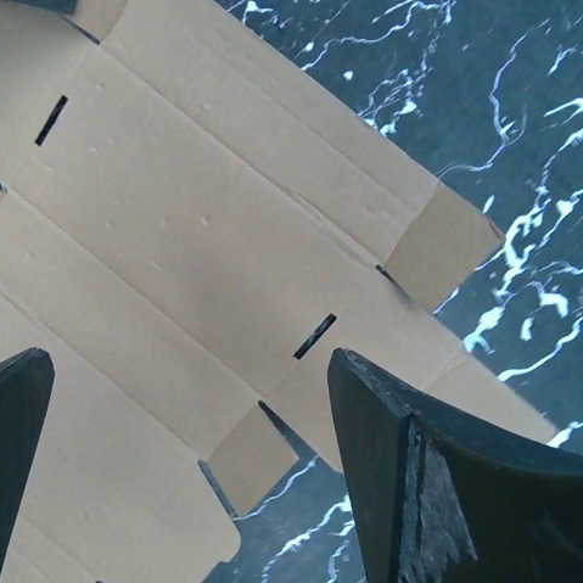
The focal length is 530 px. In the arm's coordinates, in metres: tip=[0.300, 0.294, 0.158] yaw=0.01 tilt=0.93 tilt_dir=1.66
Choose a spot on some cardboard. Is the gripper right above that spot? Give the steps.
Cardboard: at (196, 224)
Spot straight below the gripper: (224, 343)
Error right in the image ≈ -0.013 m
Error up in the image ≈ 0.064 m
Image right, in the arm's axes = (cos(yaw), sin(yaw)) = (cos(0.01), sin(0.01)) = (1.000, 0.010)
Image up, in the arm's axes = (-sin(yaw), cos(yaw)) = (-0.010, 1.000)
Move = error right × image right + error up × image up = -0.013 × (1.000, 0.010) + 0.064 × (-0.010, 1.000) = (-0.014, 0.064) m
Target = tip + move = (0.300, 0.294) + (-0.014, 0.064) = (0.286, 0.358) m
Distance to move = √((-0.014)² + 0.064²) = 0.066 m
Lined up (within 0.02 m)? 0.066 ≥ 0.02, so no
